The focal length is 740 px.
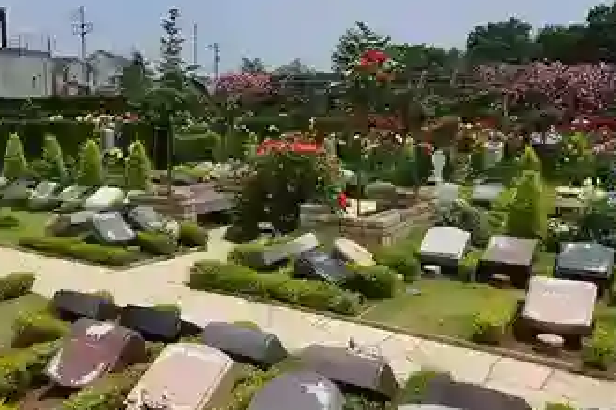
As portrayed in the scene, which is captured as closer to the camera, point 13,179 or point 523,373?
point 523,373

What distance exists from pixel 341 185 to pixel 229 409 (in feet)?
28.5

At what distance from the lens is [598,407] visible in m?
6.82

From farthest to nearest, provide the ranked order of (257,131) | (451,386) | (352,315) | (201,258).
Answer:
1. (257,131)
2. (201,258)
3. (352,315)
4. (451,386)

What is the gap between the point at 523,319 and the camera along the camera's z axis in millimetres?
8451

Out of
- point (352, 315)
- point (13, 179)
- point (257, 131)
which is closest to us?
point (352, 315)

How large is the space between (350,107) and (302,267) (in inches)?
339

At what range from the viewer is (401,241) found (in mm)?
13083

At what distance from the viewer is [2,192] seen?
16.5 metres

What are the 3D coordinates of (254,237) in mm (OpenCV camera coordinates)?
(-1057, 620, 13879)

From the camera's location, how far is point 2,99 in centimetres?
3713

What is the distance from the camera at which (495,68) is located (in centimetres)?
3213

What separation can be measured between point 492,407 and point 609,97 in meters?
23.7

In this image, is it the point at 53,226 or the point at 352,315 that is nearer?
the point at 352,315

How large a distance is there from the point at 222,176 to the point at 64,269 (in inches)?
325

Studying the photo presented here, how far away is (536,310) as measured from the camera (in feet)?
27.8

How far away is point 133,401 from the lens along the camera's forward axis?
19.0ft

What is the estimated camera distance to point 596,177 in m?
18.9

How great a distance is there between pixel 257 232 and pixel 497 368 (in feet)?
23.2

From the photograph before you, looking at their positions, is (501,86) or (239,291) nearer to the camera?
(239,291)

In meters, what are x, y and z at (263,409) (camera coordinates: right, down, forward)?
(-0.34, 1.47, 5.29)

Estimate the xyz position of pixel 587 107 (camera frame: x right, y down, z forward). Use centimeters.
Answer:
(884, -313, 2528)

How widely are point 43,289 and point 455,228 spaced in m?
6.53
